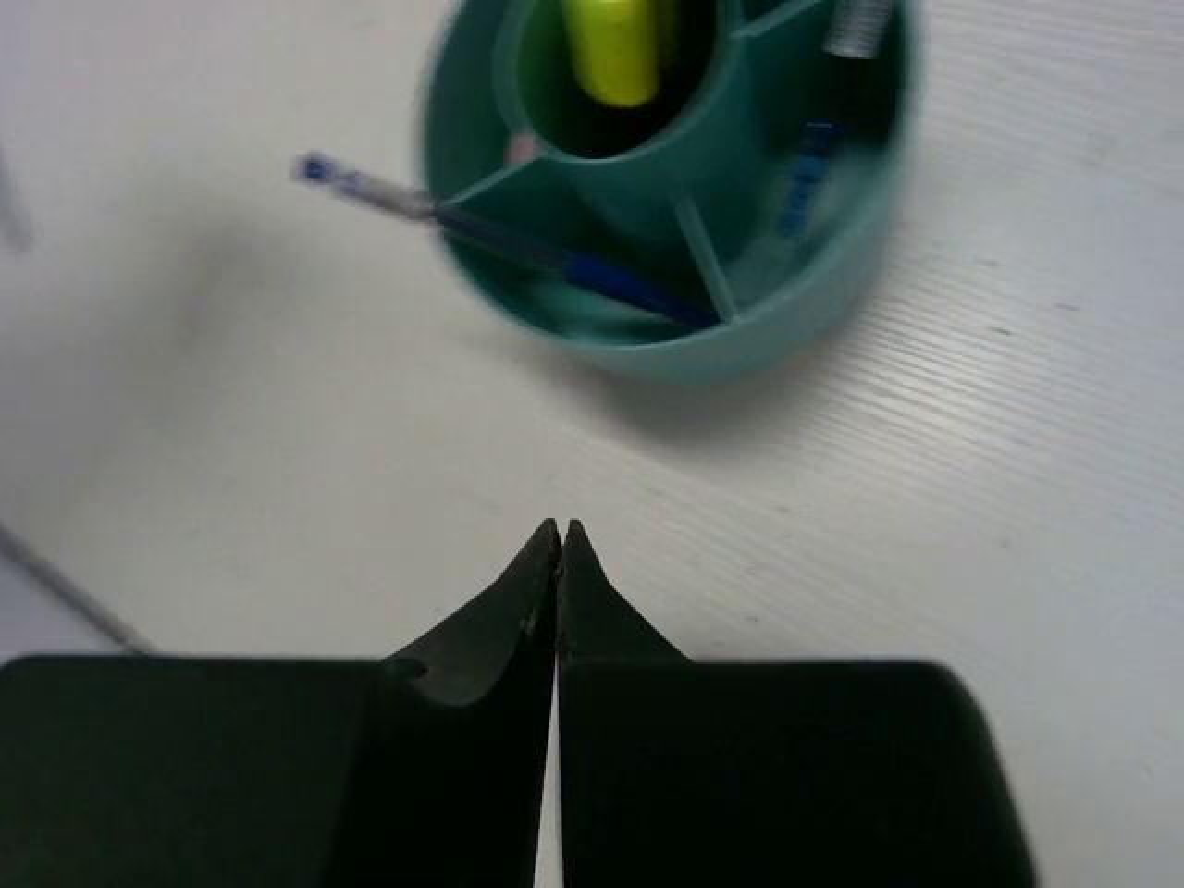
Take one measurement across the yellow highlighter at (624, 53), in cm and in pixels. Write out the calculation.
True size ≈ 2.3 cm
Endpoints: (572, 53), (657, 53)
Apparent size = 657 − 572 = 85 px
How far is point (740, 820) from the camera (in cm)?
2.9
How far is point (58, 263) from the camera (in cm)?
42.6
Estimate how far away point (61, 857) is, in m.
0.03
